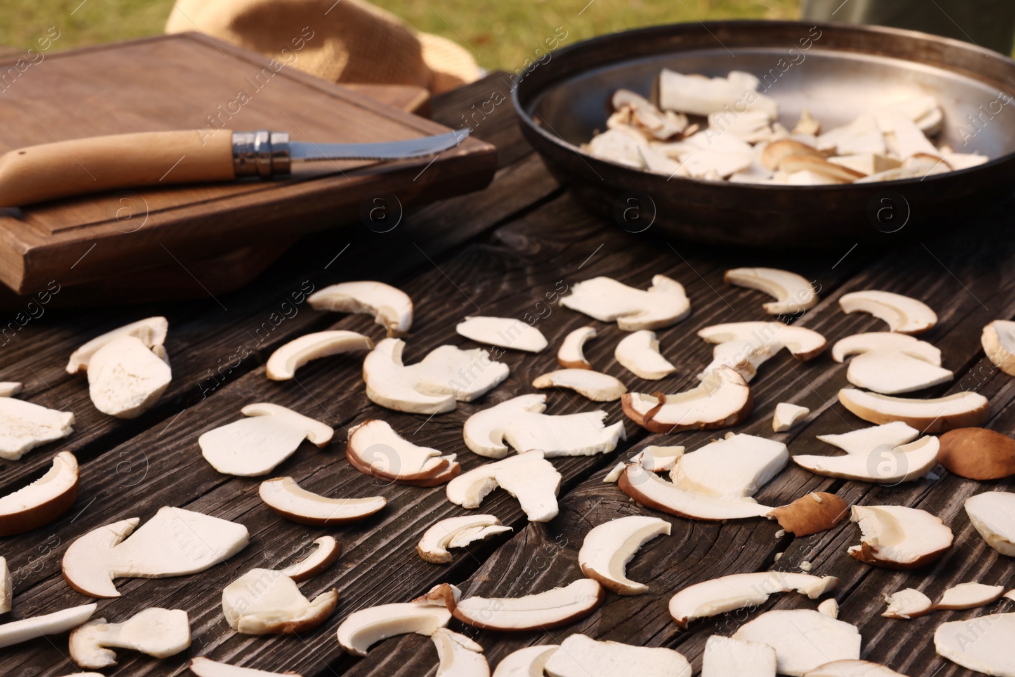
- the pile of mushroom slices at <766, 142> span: 0.184 metres.
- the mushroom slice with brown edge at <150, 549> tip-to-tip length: 0.058 metres.
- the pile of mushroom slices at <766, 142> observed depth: 0.613 metres.
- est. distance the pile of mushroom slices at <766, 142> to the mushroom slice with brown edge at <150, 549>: 0.333 metres.
